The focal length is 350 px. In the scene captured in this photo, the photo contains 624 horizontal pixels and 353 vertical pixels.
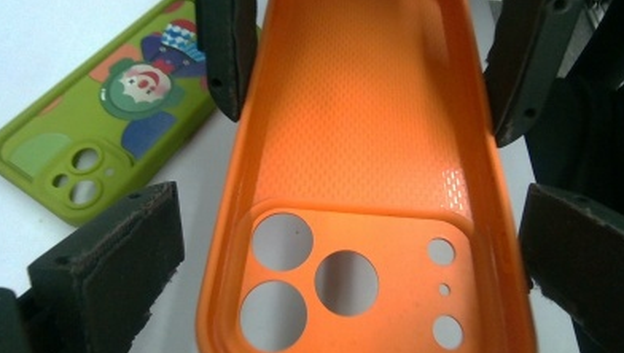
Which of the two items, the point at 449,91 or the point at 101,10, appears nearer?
the point at 449,91

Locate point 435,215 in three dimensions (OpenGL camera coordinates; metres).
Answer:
(0.034, -0.011, -0.095)

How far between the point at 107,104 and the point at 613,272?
213 mm

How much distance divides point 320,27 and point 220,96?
0.174 feet

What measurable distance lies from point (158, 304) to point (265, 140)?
9.9 cm

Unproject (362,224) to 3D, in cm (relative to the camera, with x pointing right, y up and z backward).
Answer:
(1.4, -1.3, -9.3)

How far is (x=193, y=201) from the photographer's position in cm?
17.5

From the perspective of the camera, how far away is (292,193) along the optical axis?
0.320ft

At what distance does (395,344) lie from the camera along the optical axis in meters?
0.080

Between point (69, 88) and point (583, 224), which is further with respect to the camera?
point (69, 88)

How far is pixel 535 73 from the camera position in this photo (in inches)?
3.43

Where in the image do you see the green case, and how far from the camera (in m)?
(101, 116), 0.181 m

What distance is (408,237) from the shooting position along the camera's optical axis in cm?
9.2

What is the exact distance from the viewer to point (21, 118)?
176 mm

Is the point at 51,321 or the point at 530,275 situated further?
the point at 530,275

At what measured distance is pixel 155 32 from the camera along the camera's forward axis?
207mm

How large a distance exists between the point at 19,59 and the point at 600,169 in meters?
0.427

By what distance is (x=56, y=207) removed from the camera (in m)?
0.158
